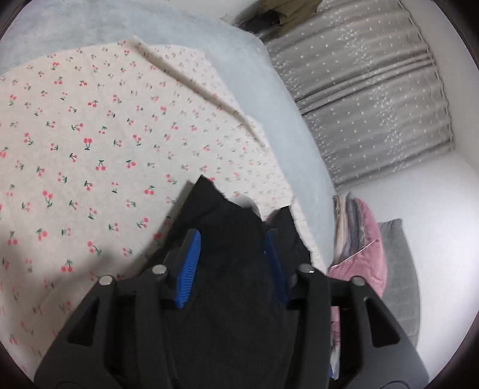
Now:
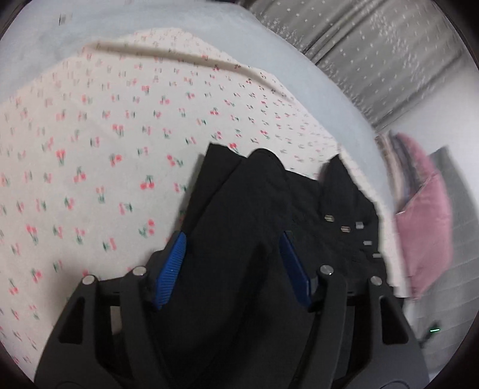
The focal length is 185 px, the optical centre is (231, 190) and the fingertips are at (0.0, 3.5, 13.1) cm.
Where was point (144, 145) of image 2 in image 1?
[152, 160]
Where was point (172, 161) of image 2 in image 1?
[169, 179]
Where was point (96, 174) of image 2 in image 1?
[113, 171]
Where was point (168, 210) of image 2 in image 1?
[159, 214]
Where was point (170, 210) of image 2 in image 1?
[160, 214]
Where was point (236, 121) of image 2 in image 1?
[220, 160]
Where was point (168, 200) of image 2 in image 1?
[160, 207]
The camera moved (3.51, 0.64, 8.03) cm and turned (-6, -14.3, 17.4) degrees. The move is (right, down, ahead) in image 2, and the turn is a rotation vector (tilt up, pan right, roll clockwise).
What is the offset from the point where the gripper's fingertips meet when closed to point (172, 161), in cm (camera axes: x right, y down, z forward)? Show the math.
Match in image 1: (169, 179)
Lens distortion: small
Without the rotation = (169, 179) rotated by (6, 14.3, -17.4) degrees = (213, 172)
Shift in x = 213 − 172 = 41 px
Pixels from centre = 213 − 231 = -18 px
Depth = (focal length × move right − pixels from centre × move ahead) / shift = (185 × 3.51 − (-18) × 8.03) / 41 = (649.35 − (-144.54)) / 41 = 793.89 / 41 = 19.4 cm
Right of the camera ≈ -6.5 cm
Down from the camera ≈ -3.2 cm
Offset = (right, down, depth) − fingertips = (-6.5, -3.2, 19.4) − (0.0, 3.5, 13.1) = (-6.5, -6.7, 6.3) cm
Between the fingers? no
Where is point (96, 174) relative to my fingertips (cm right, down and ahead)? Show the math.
Match in image 1: (113, 171)
Lens distortion: too large to triangulate
Depth ≈ 14.7 cm
Right of the camera ≈ -13.5 cm
Down from the camera ≈ -1.6 cm
Offset = (right, down, depth) − fingertips = (-13.5, -1.6, 14.7) − (0.0, 3.5, 13.1) = (-13.5, -5.1, 1.6) cm
Between the fingers? no
